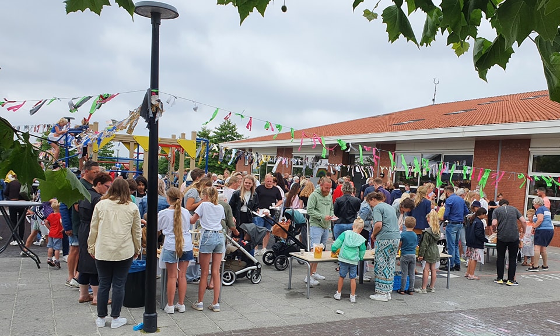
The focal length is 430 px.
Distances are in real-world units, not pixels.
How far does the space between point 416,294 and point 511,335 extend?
193cm

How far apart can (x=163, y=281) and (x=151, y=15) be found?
3.44 m

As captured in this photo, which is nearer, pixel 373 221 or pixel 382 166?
pixel 373 221

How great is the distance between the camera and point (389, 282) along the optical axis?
6.87 meters

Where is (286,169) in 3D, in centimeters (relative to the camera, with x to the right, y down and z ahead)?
(39, 11, 2739)

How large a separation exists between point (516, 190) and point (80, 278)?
48.1 feet

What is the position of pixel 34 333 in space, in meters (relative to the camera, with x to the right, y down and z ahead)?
(-2.70, 1.82, 4.68)

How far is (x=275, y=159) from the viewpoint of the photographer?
90.8 ft

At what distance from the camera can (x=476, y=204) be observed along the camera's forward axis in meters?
10.6

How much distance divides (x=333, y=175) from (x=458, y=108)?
1529 centimetres

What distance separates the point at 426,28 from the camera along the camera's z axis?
8.32 feet

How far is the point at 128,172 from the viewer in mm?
12250

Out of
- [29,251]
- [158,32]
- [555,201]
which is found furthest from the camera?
[555,201]

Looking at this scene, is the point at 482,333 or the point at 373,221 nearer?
the point at 482,333

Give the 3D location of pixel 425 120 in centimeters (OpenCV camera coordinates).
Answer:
(739, -240, 2164)

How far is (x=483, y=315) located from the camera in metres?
6.38

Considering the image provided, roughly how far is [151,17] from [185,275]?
3.26m

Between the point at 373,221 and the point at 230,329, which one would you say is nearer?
the point at 230,329

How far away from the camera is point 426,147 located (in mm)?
18812

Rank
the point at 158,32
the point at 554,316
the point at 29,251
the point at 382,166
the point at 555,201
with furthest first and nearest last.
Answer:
the point at 382,166, the point at 555,201, the point at 29,251, the point at 554,316, the point at 158,32

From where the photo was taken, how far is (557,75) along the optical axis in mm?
1511

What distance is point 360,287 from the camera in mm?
7684

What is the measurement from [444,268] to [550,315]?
119 inches
